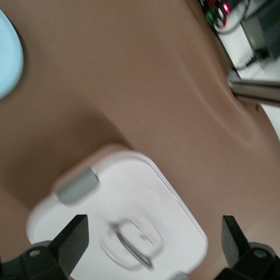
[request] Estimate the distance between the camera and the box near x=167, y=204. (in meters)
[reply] I'd say 0.426 m.
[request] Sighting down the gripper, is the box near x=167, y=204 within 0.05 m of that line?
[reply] nope
